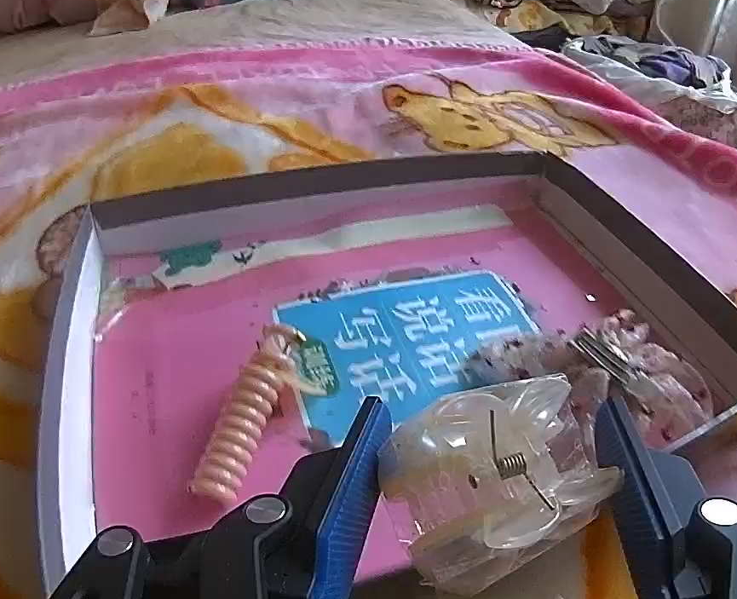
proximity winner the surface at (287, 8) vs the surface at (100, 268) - The surface at (100, 268).
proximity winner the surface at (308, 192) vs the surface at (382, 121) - The surface at (308, 192).
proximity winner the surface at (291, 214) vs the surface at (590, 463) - The surface at (590, 463).
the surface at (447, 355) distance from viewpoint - 0.24 metres.
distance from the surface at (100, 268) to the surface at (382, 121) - 0.29 metres.
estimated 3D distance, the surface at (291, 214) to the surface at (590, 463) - 0.24 metres.
